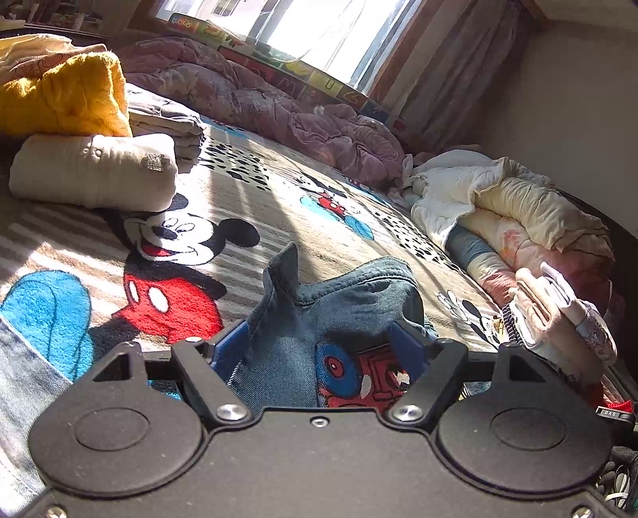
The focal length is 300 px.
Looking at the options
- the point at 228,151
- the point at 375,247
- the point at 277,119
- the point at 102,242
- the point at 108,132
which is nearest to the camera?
the point at 102,242

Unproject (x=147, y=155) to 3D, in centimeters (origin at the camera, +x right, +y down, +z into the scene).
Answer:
(-18.0, -10.5, 25.8)

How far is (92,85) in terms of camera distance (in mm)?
207

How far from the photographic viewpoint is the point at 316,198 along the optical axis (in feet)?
2.343

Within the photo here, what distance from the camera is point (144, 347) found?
166mm

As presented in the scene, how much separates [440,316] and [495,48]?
6.610ft

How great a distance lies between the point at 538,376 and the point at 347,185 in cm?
108.6

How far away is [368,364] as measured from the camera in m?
0.235

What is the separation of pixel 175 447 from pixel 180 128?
1.797ft

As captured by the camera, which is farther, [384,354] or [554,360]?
[554,360]

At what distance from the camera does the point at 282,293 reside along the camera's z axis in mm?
269

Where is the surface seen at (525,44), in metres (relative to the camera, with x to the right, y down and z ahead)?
(1.519, -1.576, 1.372)

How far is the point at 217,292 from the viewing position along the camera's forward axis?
254 millimetres

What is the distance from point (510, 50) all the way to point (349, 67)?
1.228 meters

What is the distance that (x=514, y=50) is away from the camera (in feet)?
4.613

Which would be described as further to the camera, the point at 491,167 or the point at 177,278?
the point at 491,167

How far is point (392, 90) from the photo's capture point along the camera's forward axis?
1555 millimetres

